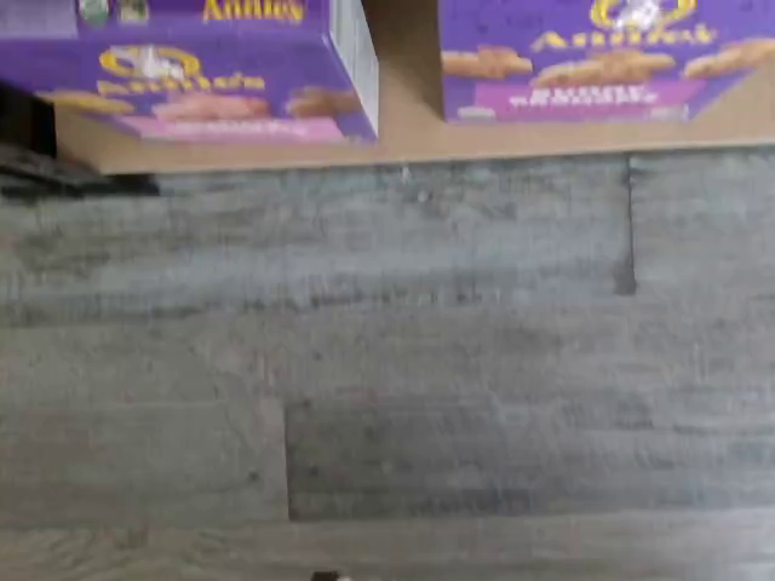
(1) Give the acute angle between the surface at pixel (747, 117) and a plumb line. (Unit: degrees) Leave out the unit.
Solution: 88
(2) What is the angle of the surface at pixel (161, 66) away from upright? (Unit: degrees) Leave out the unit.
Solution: 1
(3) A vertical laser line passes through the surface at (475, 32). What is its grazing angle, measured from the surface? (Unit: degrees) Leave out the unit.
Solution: 0
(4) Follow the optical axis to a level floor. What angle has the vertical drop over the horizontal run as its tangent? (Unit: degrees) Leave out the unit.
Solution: 85
